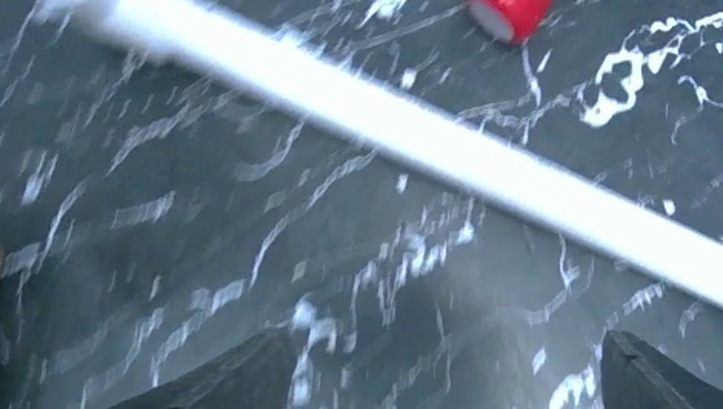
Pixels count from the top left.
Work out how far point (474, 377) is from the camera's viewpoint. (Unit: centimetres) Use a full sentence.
The depth of point (474, 377) is 29.5 cm.
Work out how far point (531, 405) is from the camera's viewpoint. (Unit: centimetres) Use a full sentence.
The depth of point (531, 405) is 29.0 cm.
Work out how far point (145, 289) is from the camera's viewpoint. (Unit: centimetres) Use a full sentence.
The depth of point (145, 289) is 31.3 cm.
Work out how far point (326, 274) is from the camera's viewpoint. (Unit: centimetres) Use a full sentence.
The depth of point (326, 274) is 30.7 cm.
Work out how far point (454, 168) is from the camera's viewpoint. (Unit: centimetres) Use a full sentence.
The depth of point (454, 168) is 28.7 cm.
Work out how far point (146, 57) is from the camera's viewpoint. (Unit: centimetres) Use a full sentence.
The depth of point (146, 57) is 32.8 cm.
